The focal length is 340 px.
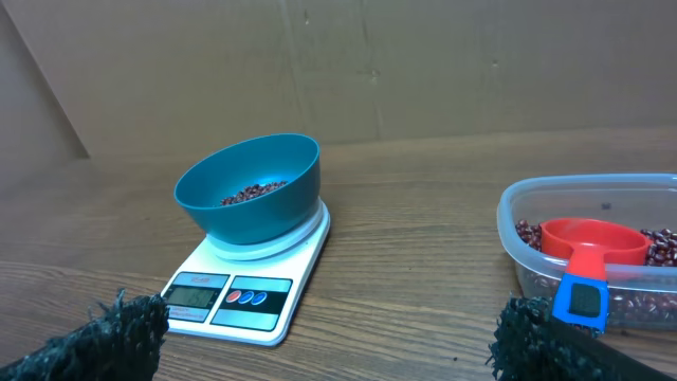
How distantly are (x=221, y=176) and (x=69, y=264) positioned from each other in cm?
26.2

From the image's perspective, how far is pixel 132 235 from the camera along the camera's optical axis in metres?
0.52

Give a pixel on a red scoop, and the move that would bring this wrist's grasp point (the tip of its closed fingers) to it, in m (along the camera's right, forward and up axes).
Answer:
[590, 251], offset (0.170, 0.132, -0.007)

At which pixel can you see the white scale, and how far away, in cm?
[238,294], 33.9 cm

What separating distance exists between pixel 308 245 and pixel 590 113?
18.68 inches

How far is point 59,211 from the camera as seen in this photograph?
2.158ft

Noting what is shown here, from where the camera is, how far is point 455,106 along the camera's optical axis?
0.57m

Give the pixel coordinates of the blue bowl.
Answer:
(251, 199)

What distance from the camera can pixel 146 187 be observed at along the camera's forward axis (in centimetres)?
67.0

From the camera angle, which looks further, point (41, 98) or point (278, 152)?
point (41, 98)

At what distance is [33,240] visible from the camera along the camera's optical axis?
569 millimetres

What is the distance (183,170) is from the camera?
70.3 centimetres

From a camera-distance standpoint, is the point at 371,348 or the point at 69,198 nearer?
the point at 371,348

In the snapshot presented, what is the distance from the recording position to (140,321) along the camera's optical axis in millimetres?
81

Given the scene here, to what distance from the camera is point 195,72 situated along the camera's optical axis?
67.9 cm

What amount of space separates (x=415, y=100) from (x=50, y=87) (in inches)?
34.20

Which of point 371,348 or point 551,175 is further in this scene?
point 551,175

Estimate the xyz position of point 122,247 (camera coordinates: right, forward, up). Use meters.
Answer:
(-0.309, 0.494, -0.084)

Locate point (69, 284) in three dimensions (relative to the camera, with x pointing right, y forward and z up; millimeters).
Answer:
(-347, 444, -124)

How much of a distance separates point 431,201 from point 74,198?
705mm
